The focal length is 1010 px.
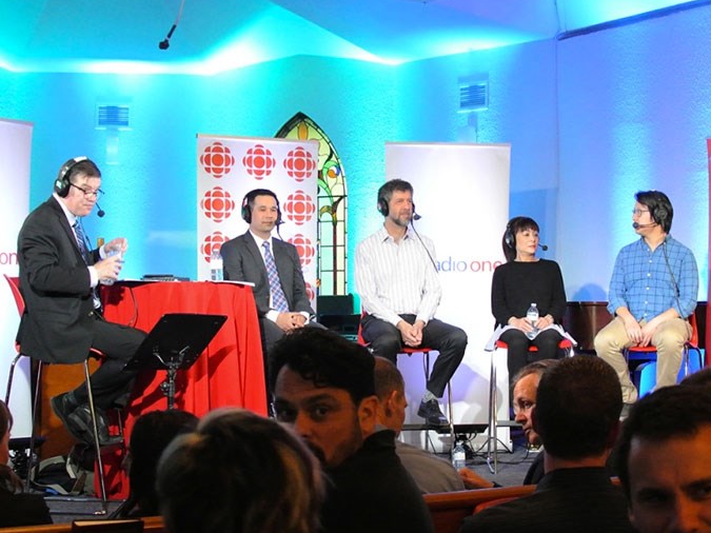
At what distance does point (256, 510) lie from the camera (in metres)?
1.18

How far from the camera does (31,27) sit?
9348 mm

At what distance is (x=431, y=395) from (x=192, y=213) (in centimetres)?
435

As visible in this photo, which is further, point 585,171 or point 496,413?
point 585,171

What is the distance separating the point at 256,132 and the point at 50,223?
5.16 meters

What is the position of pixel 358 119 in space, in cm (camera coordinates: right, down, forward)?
(3, -143, 981)

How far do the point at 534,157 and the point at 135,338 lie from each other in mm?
4780

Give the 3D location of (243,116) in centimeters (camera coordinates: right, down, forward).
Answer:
(-111, -149, 995)

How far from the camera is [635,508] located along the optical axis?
171 cm

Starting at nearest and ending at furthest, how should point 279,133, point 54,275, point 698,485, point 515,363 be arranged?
point 698,485 < point 54,275 < point 515,363 < point 279,133

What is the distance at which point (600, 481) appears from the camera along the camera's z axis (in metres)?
1.99

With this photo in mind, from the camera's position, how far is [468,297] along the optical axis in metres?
6.78

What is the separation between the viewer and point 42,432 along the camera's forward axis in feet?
20.1

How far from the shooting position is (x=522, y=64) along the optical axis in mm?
8796

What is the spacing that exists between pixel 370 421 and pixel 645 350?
14.8 feet

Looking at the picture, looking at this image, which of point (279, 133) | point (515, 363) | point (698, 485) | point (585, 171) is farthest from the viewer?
point (279, 133)

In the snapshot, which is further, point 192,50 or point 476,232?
point 192,50

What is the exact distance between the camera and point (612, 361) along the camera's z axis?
6.22 m

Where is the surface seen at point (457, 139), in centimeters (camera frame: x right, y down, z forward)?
(92, -115, 909)

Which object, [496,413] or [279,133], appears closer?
[496,413]

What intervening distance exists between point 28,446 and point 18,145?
1.85 meters

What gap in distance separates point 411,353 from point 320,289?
383 centimetres

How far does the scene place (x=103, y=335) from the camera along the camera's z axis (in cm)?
491
